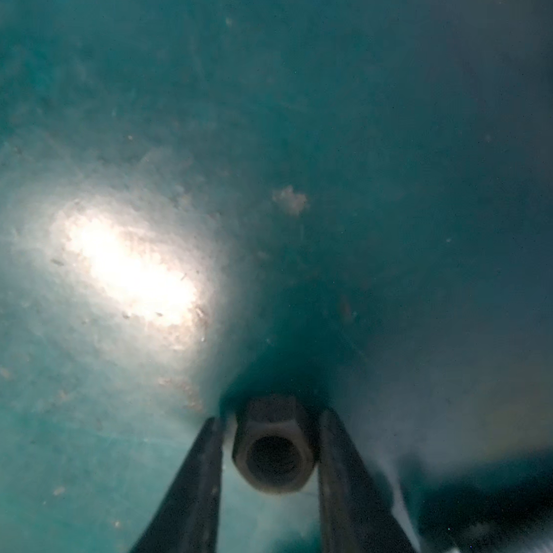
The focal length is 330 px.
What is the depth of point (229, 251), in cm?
8.7
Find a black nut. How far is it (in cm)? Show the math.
Position in the image: (275, 438)
Edges: (234, 444), (316, 444)
Apparent size = 316 - 234 = 82 px
Real size ≈ 2.1 cm
Depth = focal length × real size / apparent size = 330 × 2.1 / 82 = 8.5 cm
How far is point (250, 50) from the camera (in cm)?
7.6
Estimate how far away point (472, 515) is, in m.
0.098
